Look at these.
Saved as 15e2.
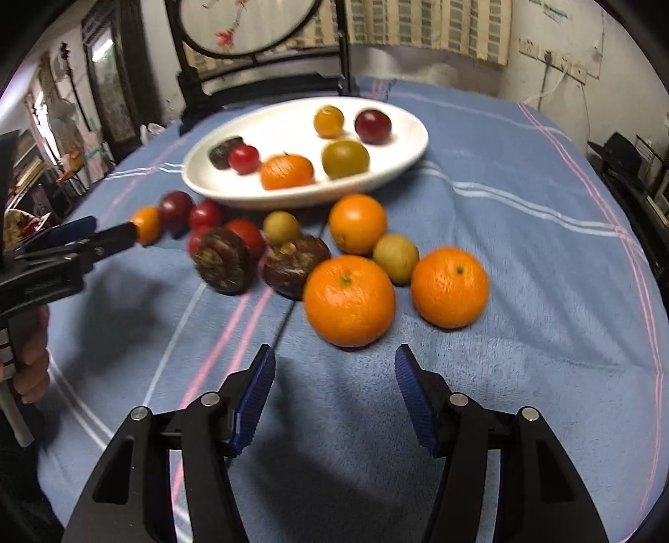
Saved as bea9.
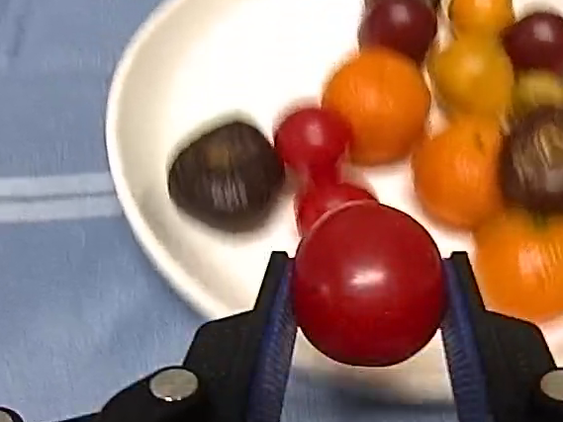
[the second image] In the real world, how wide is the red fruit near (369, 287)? 1.1 in
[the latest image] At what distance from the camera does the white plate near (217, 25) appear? 11.4 in
